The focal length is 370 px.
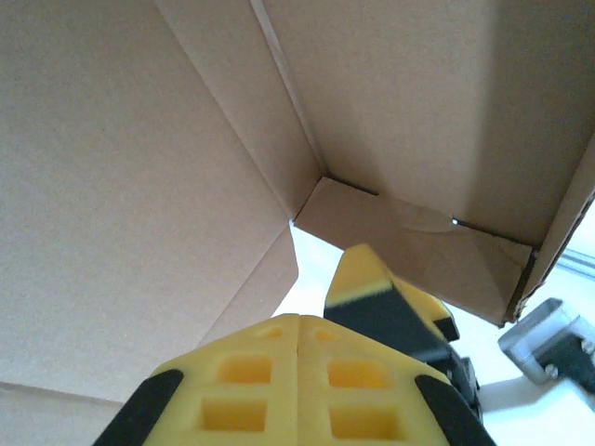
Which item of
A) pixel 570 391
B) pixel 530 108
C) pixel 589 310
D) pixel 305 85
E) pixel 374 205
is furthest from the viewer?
pixel 589 310

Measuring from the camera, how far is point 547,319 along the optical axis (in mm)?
180

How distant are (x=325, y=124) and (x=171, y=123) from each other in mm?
107

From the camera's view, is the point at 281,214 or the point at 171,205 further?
the point at 281,214

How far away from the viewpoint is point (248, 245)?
0.841ft

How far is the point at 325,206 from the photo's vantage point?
28.5 centimetres

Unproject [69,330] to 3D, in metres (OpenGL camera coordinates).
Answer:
(-0.109, -0.052, -0.173)

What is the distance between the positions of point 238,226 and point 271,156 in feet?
0.168

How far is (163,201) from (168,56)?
0.230ft

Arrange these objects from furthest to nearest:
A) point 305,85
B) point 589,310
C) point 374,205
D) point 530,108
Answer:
point 589,310, point 374,205, point 305,85, point 530,108

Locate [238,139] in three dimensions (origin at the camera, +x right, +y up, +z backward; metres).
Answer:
(-0.034, 0.048, -0.214)

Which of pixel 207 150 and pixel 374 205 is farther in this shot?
pixel 374 205

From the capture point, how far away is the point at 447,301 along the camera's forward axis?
0.221 meters

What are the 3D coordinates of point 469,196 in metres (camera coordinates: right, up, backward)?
(0.102, 0.015, -0.213)

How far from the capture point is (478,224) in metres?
0.230

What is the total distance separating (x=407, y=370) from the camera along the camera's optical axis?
66 millimetres

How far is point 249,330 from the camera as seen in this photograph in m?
0.081

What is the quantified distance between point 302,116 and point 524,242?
0.161 meters

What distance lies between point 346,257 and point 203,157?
9.6 centimetres

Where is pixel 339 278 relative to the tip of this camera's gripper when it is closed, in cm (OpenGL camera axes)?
(2.2, 0.0, -9.5)

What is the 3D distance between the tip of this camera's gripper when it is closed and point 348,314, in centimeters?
8.5

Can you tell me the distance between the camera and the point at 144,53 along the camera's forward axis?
0.154 meters

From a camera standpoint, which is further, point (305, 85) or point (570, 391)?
point (305, 85)

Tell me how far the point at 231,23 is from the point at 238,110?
44 millimetres

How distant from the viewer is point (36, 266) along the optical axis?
15.1 centimetres

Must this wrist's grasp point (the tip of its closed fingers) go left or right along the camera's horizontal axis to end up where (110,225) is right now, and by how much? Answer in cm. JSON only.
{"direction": "left", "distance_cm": 8.9}

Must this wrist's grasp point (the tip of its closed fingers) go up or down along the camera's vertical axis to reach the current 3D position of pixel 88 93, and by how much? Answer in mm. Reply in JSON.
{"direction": "up", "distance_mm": 81}
